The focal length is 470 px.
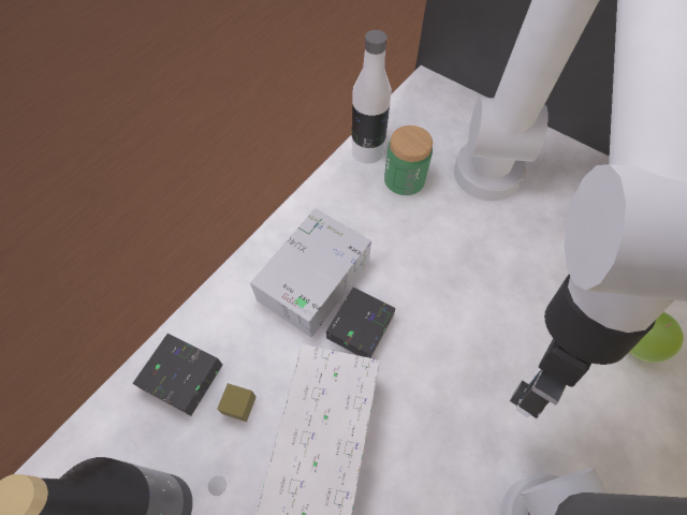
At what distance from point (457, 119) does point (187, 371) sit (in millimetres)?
648

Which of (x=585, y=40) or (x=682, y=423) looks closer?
(x=682, y=423)

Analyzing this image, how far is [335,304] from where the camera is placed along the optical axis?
2.293 feet

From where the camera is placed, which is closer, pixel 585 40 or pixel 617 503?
pixel 617 503

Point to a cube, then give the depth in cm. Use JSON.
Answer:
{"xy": [236, 402], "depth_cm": 60.3}

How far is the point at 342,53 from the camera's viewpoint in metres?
2.315

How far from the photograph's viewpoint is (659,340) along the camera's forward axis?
61.7 centimetres

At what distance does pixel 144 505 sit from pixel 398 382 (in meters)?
0.343

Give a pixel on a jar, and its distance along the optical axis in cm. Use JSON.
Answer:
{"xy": [408, 160], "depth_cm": 72.5}

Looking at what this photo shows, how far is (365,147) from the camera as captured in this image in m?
0.803

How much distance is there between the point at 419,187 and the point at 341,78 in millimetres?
1616

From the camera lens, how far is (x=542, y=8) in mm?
524

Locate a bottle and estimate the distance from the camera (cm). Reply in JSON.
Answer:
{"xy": [370, 102], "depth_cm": 71.7}

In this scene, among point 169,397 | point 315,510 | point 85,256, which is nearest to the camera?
point 315,510

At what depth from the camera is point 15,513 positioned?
0.308 metres

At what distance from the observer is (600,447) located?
61.1 cm

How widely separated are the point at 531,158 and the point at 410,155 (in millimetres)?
185

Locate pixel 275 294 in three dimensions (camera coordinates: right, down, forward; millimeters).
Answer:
(-93, 51, 646)

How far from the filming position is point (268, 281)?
2.150 feet

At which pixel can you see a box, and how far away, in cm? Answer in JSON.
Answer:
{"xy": [178, 373], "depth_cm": 62.3}

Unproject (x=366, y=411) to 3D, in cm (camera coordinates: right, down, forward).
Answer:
(2.7, 18.0, 55.1)
